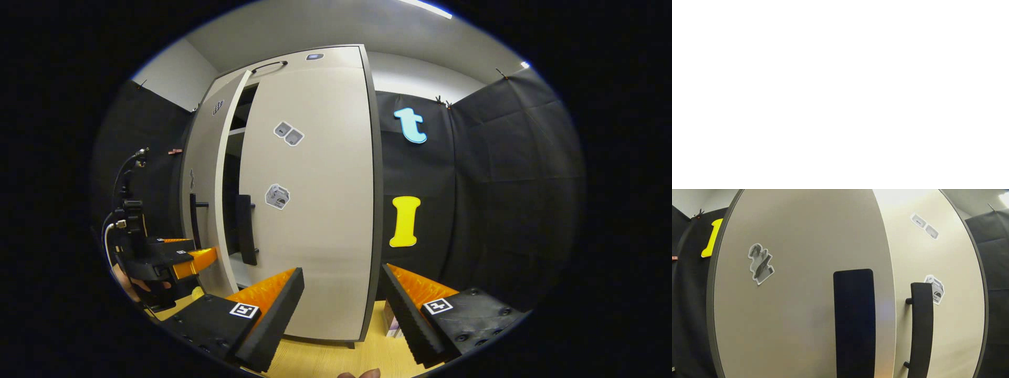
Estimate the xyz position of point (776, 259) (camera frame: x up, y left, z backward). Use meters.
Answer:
(0.031, 0.067, -0.155)

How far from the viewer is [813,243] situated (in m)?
0.153

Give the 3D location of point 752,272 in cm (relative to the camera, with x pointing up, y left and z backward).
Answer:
(1.8, 9.9, -15.7)

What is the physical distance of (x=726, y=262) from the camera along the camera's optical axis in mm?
169

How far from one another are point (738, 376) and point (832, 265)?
19.7 centimetres

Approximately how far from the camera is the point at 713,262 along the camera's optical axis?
6.97 inches

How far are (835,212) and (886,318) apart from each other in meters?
0.135

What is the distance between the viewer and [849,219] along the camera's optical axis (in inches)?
6.04

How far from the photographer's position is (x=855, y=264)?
0.142 metres

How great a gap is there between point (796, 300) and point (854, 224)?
0.344 ft

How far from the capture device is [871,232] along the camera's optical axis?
147mm

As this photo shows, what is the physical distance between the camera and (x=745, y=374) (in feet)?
0.439

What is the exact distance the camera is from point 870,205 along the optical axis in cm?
15.4

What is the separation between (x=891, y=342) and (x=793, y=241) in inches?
5.88

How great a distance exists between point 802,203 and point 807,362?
208 mm

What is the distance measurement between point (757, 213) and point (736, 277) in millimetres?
108

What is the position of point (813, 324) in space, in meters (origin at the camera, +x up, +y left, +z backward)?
(-0.042, 0.025, -0.136)

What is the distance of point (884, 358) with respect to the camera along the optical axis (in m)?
0.119
